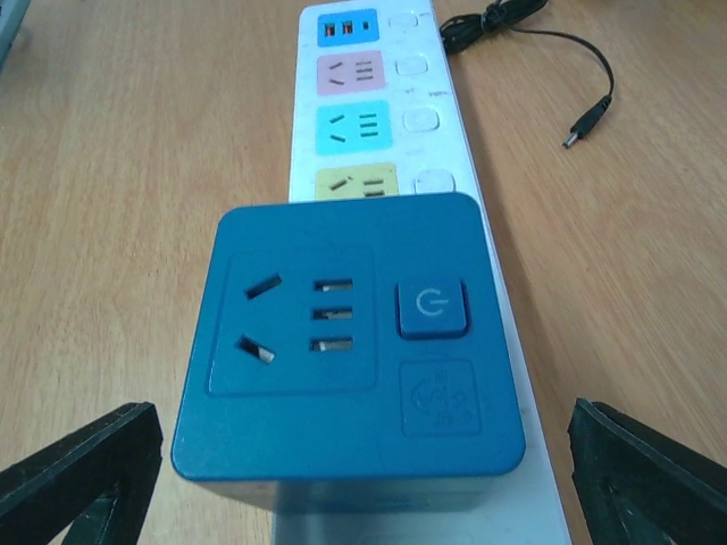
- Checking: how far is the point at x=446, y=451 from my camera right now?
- 2.8 inches.
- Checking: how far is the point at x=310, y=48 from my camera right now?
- 9.5 inches.
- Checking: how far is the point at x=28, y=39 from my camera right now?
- 13.4 inches.
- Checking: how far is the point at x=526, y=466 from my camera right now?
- 4.7 inches.
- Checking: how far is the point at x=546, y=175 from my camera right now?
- 8.4 inches.
